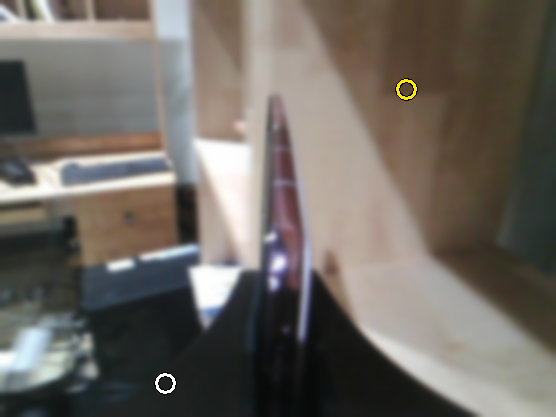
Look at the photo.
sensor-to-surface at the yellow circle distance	41.1 cm.
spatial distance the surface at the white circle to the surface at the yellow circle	39.3 cm.
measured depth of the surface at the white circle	6.6 cm.
